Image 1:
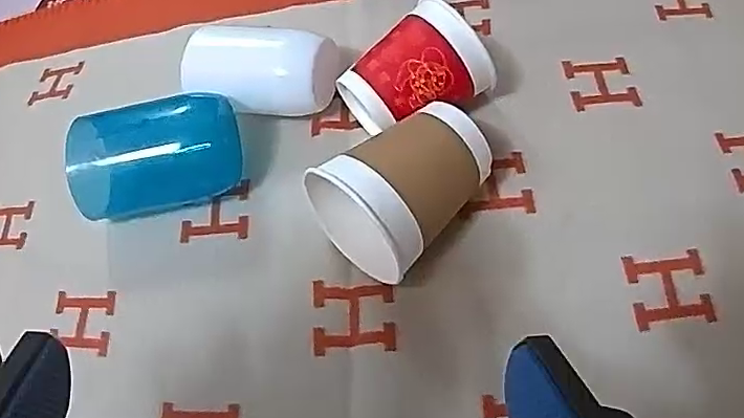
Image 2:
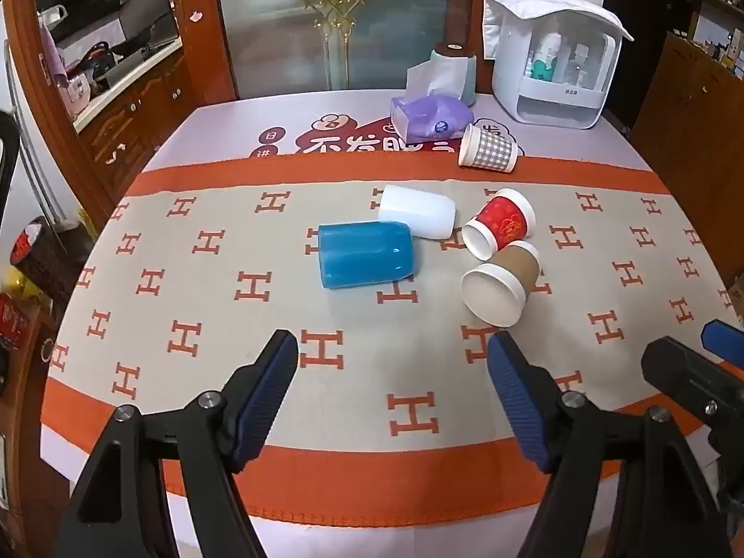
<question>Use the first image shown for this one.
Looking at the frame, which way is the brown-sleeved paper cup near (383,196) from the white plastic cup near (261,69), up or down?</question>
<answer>down</answer>
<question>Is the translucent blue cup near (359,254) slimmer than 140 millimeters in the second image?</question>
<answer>yes</answer>
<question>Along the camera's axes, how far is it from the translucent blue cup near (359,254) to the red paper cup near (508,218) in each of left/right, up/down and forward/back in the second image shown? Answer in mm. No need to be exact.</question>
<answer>right 181 / up 44 / forward 31</answer>
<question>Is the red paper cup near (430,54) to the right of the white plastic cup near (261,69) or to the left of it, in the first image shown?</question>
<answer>right</answer>
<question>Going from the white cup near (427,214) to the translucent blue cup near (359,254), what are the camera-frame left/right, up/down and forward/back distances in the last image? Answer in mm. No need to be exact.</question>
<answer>left 78 / down 49 / back 42</answer>
